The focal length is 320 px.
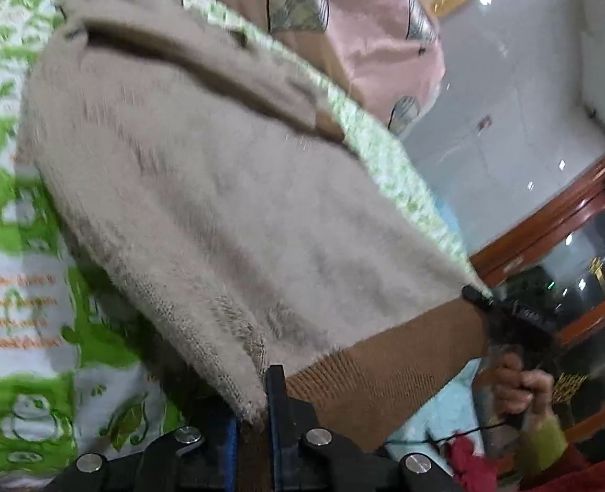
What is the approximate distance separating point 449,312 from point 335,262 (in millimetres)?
141

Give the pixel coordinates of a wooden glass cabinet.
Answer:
[584, 273]

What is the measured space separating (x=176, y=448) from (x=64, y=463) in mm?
63

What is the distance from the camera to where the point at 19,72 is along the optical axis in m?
0.13

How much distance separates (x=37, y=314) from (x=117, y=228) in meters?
0.05

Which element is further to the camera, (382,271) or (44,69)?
(382,271)

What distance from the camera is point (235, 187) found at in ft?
0.72

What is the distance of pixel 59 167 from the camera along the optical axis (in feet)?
0.35

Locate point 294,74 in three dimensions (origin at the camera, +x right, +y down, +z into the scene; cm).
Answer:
(-0.3, -30.8, 52.4)

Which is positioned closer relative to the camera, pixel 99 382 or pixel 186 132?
pixel 99 382

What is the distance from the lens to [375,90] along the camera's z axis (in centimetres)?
86.2

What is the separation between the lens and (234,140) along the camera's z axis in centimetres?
26.4

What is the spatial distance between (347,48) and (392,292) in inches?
27.11

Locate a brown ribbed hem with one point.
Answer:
(386,383)

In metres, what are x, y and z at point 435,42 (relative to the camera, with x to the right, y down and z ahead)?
(0.441, -0.649, 0.817)

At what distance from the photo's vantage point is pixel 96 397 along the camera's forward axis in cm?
9.3

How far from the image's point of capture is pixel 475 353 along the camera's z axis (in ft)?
0.94

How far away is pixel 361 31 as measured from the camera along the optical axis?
69.8 centimetres

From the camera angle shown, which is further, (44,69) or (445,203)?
(445,203)

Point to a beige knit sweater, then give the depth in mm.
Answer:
(207,200), 176 mm
